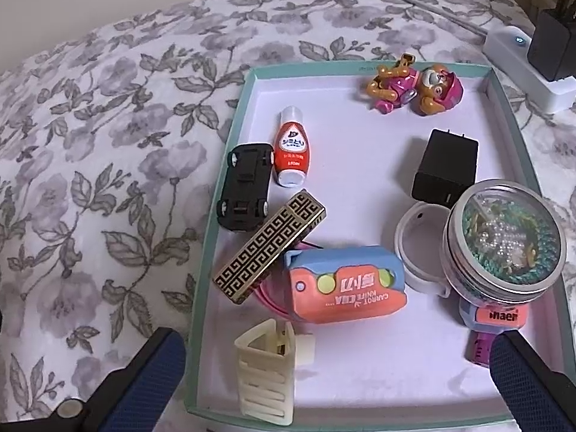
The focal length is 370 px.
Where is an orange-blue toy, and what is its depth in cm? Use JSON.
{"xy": [343, 286], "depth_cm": 20.1}
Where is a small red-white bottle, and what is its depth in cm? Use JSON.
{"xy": [292, 155], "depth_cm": 27.3}
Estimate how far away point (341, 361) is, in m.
0.216
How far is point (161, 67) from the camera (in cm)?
38.6
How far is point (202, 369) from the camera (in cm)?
21.9
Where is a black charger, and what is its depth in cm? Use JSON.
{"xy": [445, 167], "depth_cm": 24.8}
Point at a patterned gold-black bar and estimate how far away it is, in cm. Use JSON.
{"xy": [268, 248], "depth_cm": 21.9}
